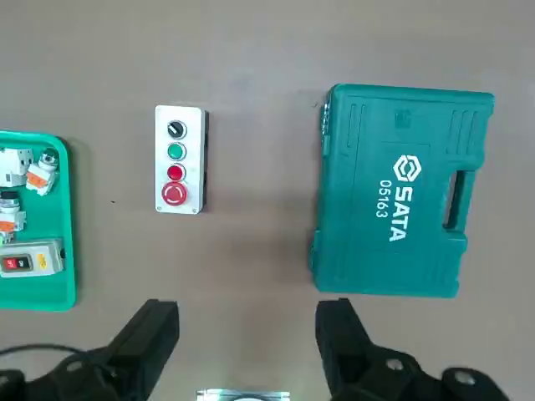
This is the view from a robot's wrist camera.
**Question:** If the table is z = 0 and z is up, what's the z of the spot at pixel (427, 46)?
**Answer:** It's 0.0 centimeters up.

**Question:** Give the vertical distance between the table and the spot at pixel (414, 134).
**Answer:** Its height is 7.1 centimeters.

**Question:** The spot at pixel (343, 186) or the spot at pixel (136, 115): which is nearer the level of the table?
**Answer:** It's the spot at pixel (136, 115).

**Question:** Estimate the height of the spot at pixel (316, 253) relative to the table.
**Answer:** It's 5.8 centimeters up.

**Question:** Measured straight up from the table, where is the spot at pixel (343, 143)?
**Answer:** It's 7.1 centimeters up.

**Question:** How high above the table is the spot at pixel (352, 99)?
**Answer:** Its height is 7.1 centimeters.

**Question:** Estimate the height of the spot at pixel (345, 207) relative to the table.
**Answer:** Its height is 7.3 centimeters.

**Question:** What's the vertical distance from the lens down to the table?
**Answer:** It's 58.0 centimeters up.

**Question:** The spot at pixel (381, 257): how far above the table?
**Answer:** Its height is 7.3 centimeters.

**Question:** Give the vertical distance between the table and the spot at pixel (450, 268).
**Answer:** Its height is 7.3 centimeters.

